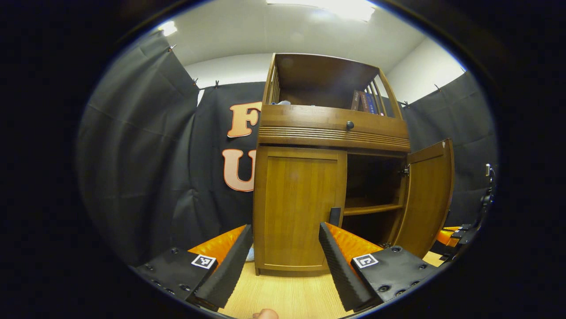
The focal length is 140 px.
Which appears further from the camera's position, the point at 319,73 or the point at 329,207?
the point at 319,73

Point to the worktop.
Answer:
(287, 297)

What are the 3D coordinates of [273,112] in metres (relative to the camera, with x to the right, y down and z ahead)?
(-0.028, -0.173, 0.421)

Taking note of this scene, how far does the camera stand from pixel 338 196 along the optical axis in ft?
1.248

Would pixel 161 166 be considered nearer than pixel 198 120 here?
Yes

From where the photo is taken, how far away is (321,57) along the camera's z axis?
53.5 cm

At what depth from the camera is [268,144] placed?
41.1 centimetres

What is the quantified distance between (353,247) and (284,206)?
1.044 feet

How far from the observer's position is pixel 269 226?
0.385 metres

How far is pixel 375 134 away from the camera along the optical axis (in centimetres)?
39.1

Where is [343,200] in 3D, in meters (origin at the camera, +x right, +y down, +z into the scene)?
(0.179, 0.133, 0.376)

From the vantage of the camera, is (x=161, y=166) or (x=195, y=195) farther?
(x=195, y=195)

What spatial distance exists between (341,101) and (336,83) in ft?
0.478

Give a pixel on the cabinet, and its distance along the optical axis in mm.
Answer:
(331,177), 391 mm

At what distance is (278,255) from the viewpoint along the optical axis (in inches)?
14.82

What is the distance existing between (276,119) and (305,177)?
0.711ft

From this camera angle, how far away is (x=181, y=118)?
2.479ft

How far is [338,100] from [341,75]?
21.1 cm

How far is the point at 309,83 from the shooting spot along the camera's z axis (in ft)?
2.510
